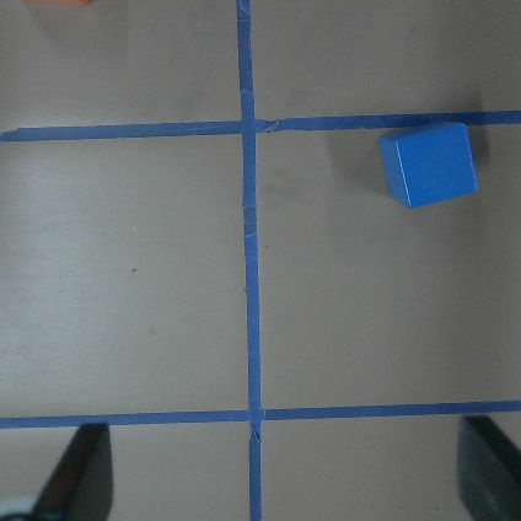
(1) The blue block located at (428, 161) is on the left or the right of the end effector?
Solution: Right, I think.
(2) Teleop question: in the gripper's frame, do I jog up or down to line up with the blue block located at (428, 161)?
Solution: It's up.
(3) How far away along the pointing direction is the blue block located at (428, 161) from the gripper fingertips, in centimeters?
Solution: Looks like 24.0 cm.
